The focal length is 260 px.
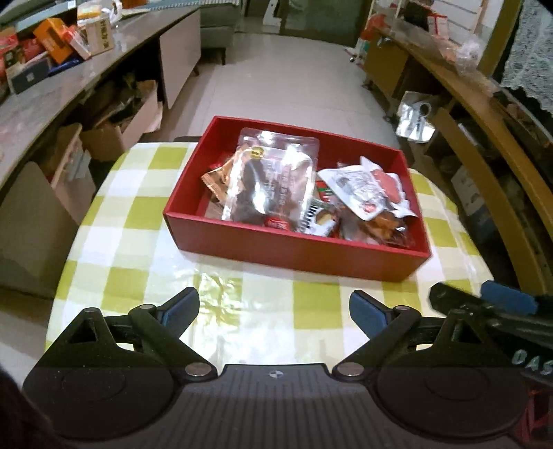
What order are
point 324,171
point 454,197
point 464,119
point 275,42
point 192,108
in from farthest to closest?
1. point 275,42
2. point 192,108
3. point 454,197
4. point 464,119
5. point 324,171

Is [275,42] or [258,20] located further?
[258,20]

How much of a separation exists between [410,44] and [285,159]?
105.8cm

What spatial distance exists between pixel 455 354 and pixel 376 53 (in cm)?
146.4

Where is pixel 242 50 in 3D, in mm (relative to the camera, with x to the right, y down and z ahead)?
(-226, -1254, 1448)

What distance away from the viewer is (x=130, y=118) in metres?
0.587

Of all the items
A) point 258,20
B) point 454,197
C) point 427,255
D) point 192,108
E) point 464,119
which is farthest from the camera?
point 258,20

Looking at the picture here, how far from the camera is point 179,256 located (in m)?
0.294

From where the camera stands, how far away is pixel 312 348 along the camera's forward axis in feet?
0.824

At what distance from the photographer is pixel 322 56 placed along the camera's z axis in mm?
1555

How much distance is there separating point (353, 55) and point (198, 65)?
1.230 metres

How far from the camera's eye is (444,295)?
5.19 inches

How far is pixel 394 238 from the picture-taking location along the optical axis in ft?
0.968

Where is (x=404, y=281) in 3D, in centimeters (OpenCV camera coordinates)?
(16.9, 6.3, 30.4)

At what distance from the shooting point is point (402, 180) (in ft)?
1.091

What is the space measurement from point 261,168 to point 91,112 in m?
0.553

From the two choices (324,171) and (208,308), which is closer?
(208,308)

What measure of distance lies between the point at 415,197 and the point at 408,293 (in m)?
0.123

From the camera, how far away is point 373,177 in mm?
304

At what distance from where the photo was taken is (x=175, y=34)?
0.640m

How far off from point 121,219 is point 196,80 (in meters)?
1.130

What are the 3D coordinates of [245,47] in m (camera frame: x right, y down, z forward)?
(-0.212, -1.345, 1.509)

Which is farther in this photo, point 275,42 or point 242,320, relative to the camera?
point 275,42
